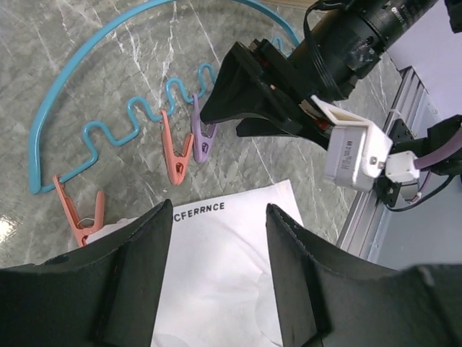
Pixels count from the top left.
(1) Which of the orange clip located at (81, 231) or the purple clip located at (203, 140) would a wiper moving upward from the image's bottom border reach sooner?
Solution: The orange clip
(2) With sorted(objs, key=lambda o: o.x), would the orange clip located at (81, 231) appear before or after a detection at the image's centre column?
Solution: Before
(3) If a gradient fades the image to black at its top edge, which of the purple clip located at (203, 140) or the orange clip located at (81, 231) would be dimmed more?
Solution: The purple clip
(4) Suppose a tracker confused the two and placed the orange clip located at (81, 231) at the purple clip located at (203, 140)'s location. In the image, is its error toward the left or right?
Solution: Right
